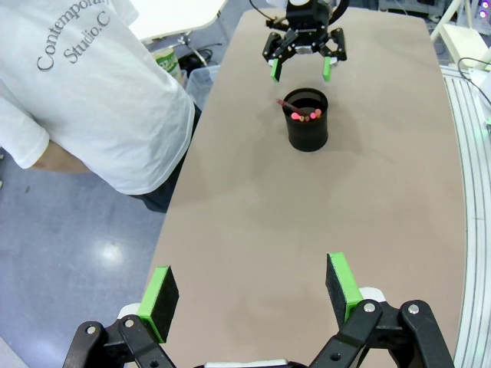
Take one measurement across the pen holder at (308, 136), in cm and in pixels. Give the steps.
Actual span ≈ 12.3 cm
Edge pixels: (305, 88), (305, 151)
Span in the image = 151 - 88 = 63 px
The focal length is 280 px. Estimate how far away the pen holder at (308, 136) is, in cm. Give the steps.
Distance = focal length · actual span / span in the image = 280 · 12.3 / 63 = 54.7 cm
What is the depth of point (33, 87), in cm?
40.6
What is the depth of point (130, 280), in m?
1.559
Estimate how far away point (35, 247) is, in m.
1.883
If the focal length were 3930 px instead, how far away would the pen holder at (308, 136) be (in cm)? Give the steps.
Distance = focal length · actual span / span in the image = 3930 · 12.3 / 63 = 767.3 cm
